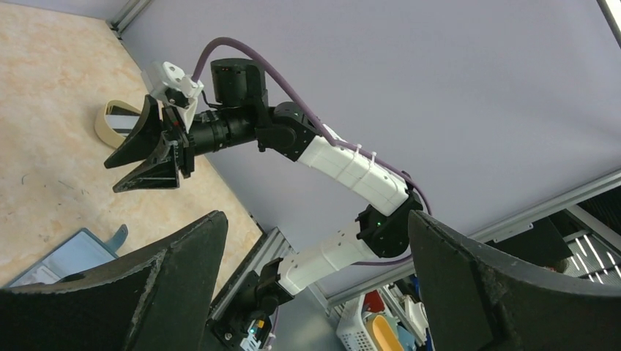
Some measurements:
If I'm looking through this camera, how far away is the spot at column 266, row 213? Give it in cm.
98.0 centimetres
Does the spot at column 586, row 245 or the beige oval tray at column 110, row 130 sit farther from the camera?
the spot at column 586, row 245
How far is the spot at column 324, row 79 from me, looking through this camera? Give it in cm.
81.8 centimetres
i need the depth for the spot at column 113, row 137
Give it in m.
0.610 metres
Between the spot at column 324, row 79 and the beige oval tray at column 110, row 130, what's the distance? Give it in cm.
49.8 centimetres
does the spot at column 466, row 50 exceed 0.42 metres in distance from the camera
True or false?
true
